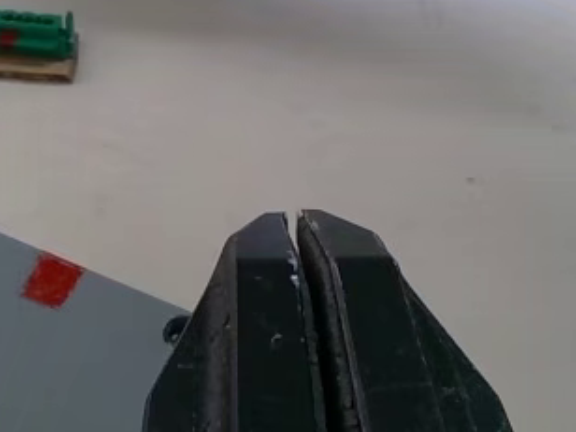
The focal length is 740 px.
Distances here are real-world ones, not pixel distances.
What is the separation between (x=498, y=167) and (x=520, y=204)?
17mm

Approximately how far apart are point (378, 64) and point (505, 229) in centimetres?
8.2

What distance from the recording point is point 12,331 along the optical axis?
128 mm

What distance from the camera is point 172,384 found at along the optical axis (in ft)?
0.219

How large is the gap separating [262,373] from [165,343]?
0.069 meters

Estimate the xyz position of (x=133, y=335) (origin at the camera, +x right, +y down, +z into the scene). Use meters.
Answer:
(-0.028, 0.021, 0.131)

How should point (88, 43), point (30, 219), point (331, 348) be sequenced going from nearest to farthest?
point (331, 348) → point (30, 219) → point (88, 43)

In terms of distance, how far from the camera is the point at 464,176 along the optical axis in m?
0.244

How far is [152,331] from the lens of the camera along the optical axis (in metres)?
0.132

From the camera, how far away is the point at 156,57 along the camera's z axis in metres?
0.263

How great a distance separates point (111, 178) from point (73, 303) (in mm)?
96

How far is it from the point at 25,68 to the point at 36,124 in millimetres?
26

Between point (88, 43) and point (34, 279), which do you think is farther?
point (88, 43)

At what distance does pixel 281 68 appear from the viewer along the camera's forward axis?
10.55 inches

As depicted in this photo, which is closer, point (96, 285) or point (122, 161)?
point (96, 285)

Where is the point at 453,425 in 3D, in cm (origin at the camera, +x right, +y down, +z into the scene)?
(1.4, 1.8, 6.4)

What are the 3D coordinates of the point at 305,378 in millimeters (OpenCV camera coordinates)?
(1, 14, 66)

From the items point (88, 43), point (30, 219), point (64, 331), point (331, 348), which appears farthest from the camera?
point (88, 43)

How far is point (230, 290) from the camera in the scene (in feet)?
0.246

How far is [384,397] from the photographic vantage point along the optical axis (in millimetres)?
64

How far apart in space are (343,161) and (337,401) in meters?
0.178

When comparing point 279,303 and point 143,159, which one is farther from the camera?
point 143,159

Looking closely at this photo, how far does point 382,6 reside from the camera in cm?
30.3
